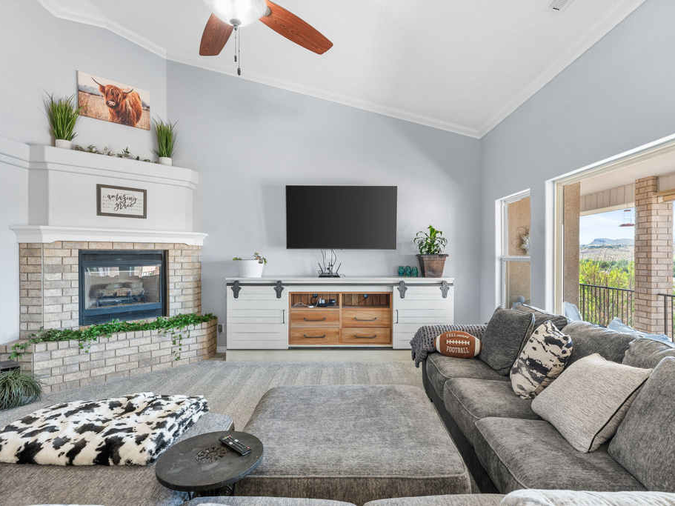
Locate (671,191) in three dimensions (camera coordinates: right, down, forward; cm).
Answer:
(194, -36, 208)

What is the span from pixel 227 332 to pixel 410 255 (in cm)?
242

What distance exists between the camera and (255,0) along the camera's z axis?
192 centimetres

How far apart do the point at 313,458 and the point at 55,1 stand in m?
4.81

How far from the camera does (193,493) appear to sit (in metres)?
1.41

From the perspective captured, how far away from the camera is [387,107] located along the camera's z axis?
15.1 ft

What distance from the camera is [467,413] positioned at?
1.91 metres

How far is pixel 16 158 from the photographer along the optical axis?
342cm

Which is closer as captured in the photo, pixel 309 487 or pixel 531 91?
pixel 309 487

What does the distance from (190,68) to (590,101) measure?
14.3ft

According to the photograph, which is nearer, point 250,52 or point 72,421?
point 72,421

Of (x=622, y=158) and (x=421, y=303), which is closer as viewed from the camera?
(x=622, y=158)

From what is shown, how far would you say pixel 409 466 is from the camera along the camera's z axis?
1.40 metres

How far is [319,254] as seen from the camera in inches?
186

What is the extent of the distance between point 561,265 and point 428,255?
157cm

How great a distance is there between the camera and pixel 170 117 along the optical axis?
4685 mm

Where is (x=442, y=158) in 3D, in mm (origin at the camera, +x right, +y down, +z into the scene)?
(1363, -1222, 4725)

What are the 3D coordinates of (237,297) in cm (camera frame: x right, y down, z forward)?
(-113, 51, 426)

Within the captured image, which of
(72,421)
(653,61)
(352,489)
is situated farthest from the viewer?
(653,61)

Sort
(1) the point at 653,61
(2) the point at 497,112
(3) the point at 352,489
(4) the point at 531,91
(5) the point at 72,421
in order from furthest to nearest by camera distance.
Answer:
(2) the point at 497,112 → (4) the point at 531,91 → (1) the point at 653,61 → (5) the point at 72,421 → (3) the point at 352,489

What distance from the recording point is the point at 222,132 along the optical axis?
185 inches

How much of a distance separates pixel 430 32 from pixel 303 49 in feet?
4.70

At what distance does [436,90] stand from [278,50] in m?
1.73
